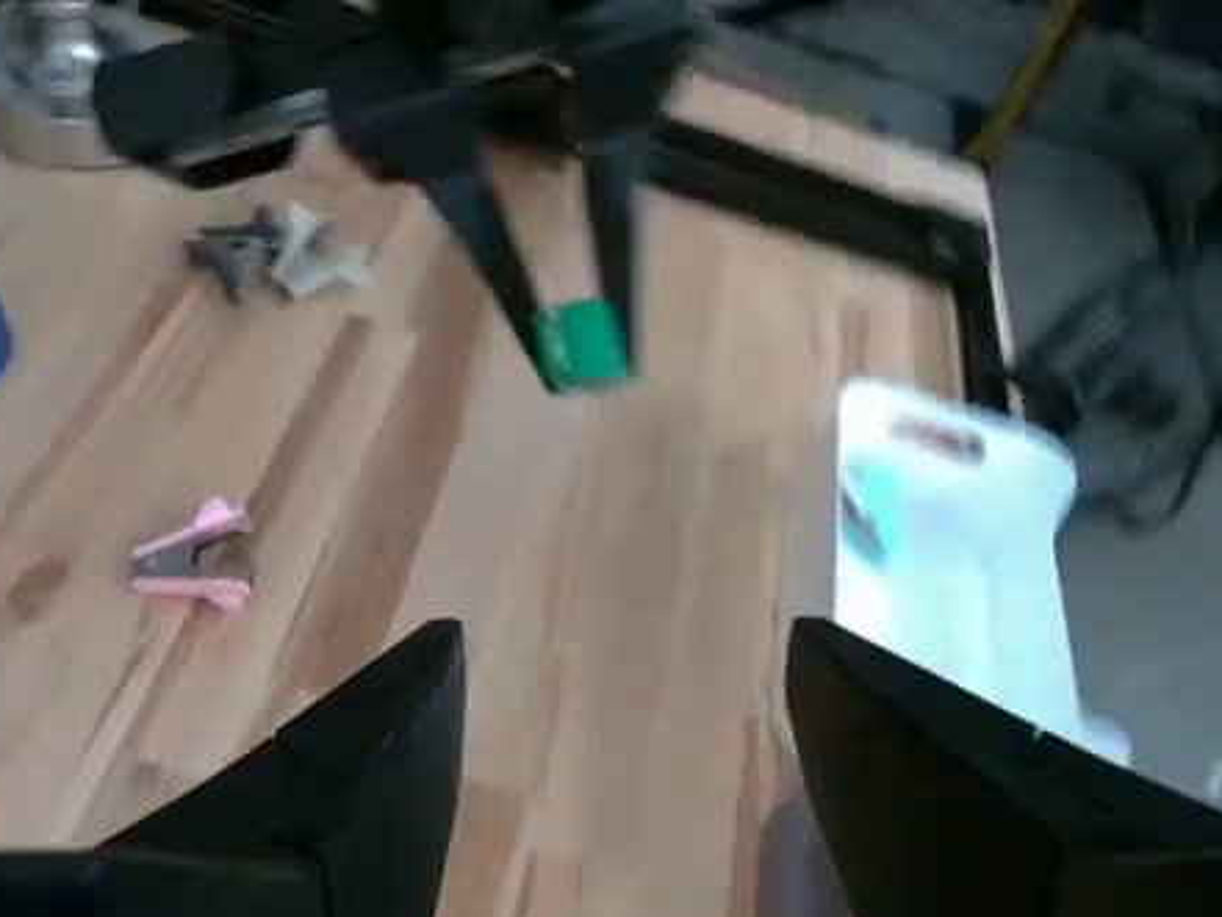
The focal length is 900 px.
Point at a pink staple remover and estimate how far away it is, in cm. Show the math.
Location: (195, 563)
Edges: (149, 540), (250, 559)
Apparent span = √((250 - 149)² + (559 - 540)²) = 103 px
Actual span ≈ 4.5 cm
Depth = focal length × actual span / apparent span = 900 × 4.5 / 103 = 39.3 cm
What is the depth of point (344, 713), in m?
0.079
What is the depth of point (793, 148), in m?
0.748
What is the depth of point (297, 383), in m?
0.494
